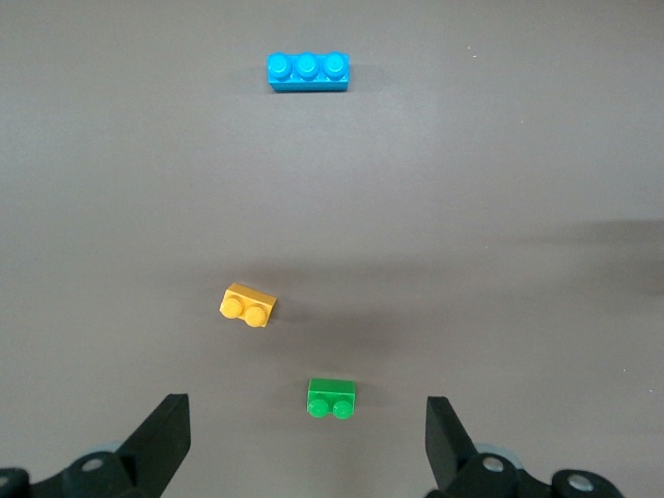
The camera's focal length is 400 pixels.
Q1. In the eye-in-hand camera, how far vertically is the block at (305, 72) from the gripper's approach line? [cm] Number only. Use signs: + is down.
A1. -24.2

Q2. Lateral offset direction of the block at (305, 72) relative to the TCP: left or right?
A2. left

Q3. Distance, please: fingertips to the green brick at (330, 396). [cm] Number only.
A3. 38.8

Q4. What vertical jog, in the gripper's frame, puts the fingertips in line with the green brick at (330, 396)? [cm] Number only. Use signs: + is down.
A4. 15.9

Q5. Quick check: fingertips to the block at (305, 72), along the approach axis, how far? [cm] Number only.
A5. 31.2

